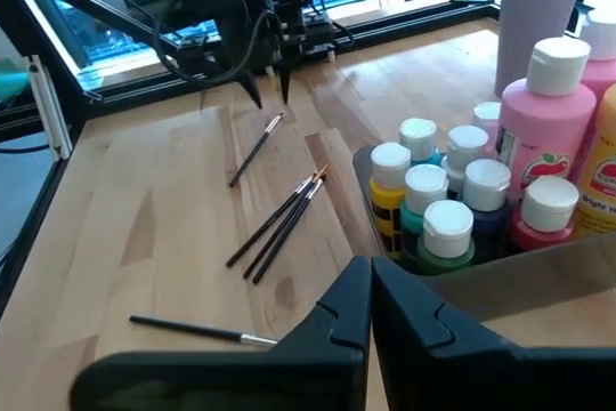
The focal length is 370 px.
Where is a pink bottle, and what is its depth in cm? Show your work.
Pixel: (549, 103)
Edge pixels: (539, 174), (556, 37)
Size in pixels = √((556 − 539)² + (174 − 37)²) = 138 px
Real size ≈ 7.8 cm
Depth = focal length × real size / size in pixels = 370 × 7.8 / 138 = 20.9 cm
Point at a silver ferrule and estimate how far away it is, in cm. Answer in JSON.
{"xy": [252, 340], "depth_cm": 28.1}
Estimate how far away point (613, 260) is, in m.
0.24
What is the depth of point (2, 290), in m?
0.35
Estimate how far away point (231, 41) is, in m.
0.39
